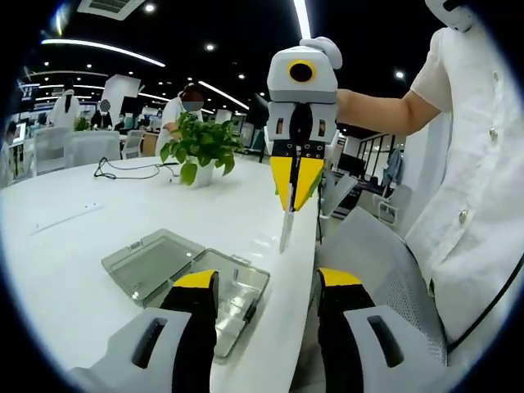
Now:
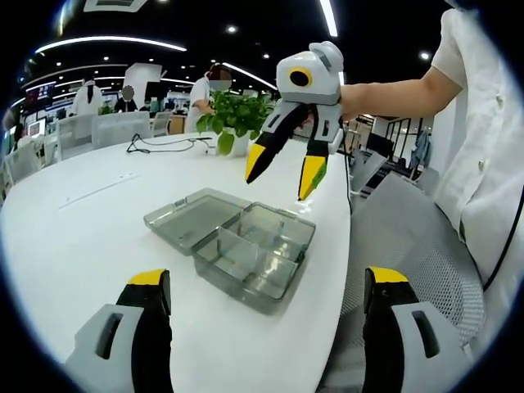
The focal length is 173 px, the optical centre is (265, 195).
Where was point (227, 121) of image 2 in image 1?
[190, 150]
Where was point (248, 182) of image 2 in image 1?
moved
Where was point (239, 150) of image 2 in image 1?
[203, 179]
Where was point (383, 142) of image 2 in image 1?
[355, 161]
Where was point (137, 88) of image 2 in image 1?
[113, 102]
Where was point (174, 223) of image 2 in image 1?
[129, 269]
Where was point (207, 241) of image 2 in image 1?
[156, 293]
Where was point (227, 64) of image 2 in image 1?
[202, 82]
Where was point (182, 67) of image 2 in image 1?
[160, 83]
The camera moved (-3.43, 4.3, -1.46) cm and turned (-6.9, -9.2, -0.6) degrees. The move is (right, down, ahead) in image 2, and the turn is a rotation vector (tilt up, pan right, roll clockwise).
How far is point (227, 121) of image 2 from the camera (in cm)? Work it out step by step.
In image 1: (190, 150)
Lens distortion: too large to triangulate
Depth by eye ≈ 62.6 cm
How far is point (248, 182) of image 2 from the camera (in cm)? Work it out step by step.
In image 1: it moved, so can't triangulate
Depth by eye ≈ 20.0 cm
